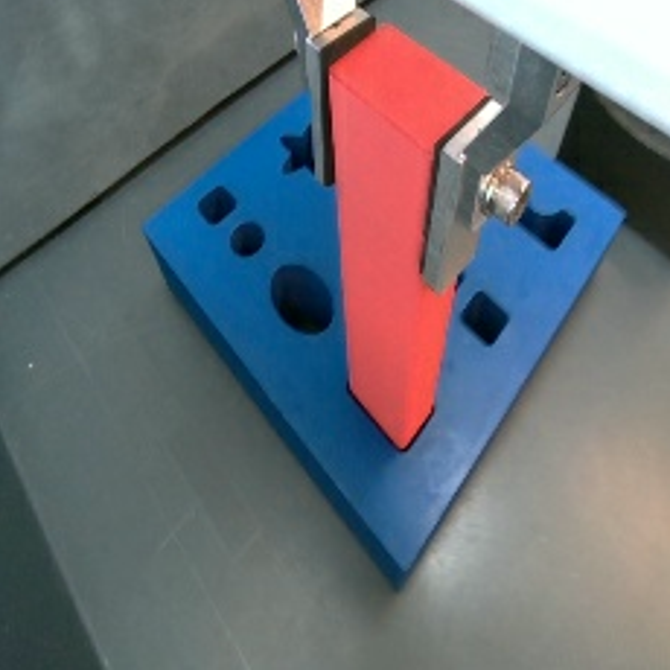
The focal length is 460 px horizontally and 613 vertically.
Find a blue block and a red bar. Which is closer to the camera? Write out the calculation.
Blue block: pixel (522, 286), depth ~ 27.8 cm
Red bar: pixel (394, 100), depth ~ 12.9 cm
Comparison: 12.9 < 27.8
Closer: red bar
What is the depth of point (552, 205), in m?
0.307
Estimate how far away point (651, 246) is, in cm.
35.4
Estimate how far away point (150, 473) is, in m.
0.280
